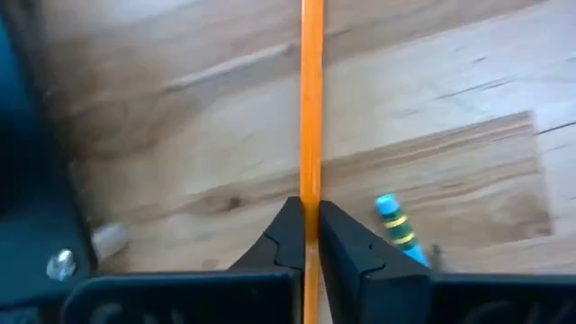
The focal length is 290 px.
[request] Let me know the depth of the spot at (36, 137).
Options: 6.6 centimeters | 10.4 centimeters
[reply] 10.4 centimeters
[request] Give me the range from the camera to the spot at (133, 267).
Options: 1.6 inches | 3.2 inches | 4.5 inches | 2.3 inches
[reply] 4.5 inches
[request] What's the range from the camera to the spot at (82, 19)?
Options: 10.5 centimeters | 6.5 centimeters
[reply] 10.5 centimeters
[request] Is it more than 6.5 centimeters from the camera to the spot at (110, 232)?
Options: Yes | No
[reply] Yes
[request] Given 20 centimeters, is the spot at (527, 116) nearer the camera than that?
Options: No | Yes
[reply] Yes
